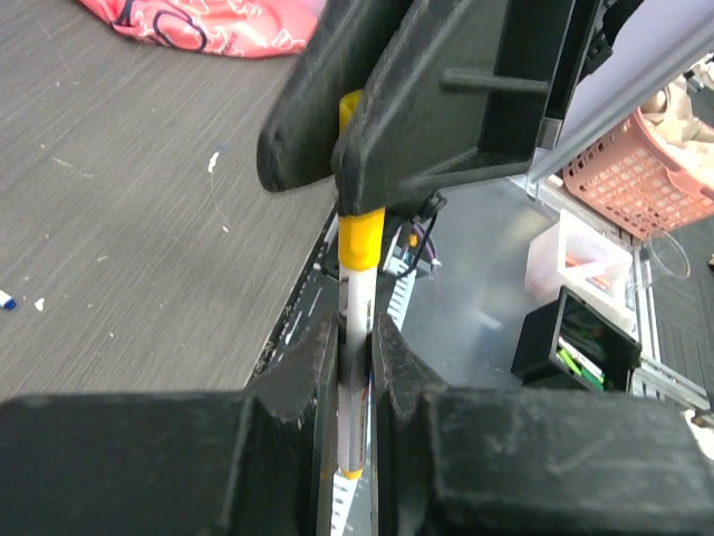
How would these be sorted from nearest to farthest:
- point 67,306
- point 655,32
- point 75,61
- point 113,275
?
1. point 67,306
2. point 113,275
3. point 75,61
4. point 655,32

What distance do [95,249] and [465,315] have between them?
17.11 inches

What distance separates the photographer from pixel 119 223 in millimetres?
435

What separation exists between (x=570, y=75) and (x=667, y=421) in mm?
131

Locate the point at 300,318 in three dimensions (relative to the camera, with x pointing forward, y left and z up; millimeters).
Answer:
(476, 62, -53)

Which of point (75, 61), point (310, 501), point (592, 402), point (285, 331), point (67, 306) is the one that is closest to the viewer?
point (592, 402)

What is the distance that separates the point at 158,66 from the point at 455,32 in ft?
1.858

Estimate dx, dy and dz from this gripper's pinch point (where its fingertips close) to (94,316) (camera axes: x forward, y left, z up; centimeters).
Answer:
(23.9, 23.4, -2.5)

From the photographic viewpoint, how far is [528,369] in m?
0.540

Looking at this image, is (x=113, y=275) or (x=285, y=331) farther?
(x=285, y=331)

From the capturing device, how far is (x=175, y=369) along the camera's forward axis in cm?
39.9

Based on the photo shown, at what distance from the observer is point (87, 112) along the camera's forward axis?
0.473 meters

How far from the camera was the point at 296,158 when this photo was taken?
3.40 inches

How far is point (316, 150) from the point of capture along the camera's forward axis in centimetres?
9.1

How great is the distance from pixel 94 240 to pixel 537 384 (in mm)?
525

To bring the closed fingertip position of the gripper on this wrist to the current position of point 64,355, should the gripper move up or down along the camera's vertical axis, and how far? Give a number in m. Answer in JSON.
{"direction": "down", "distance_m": 0.056}

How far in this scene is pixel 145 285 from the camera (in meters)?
0.420

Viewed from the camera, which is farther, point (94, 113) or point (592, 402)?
point (94, 113)

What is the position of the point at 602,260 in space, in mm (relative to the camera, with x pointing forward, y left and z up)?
(674, -381, 14)

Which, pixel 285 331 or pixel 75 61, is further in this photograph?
pixel 75 61

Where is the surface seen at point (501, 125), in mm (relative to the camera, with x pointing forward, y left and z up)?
(123, -41, 41)

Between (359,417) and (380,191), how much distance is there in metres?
0.087

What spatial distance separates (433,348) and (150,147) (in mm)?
403

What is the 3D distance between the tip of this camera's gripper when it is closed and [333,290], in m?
0.360

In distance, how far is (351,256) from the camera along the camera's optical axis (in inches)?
4.65

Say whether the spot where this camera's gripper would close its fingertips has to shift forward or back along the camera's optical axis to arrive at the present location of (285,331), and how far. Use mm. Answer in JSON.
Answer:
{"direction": "forward", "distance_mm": 313}

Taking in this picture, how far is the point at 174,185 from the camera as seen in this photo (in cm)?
48.0
